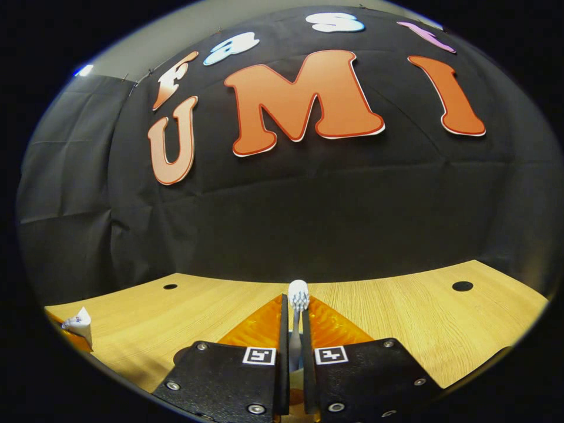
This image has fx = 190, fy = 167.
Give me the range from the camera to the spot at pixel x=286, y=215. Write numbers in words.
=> Forty-five centimetres.
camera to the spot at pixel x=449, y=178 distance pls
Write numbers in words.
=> Twenty-nine centimetres.
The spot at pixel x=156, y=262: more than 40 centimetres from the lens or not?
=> Yes.
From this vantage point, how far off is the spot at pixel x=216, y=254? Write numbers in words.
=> Fifty-five centimetres.
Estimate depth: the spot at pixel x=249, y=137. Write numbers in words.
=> Forty-three centimetres.
